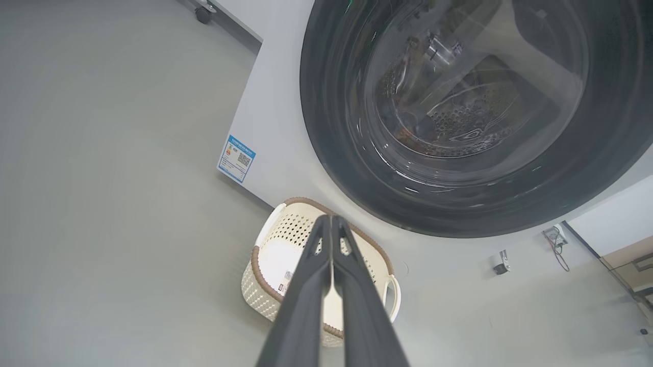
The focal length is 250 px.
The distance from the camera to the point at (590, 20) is 24.5 centimeters.
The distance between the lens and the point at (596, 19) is 24.2 centimeters.
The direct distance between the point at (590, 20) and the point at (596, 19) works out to 0.5 centimeters.
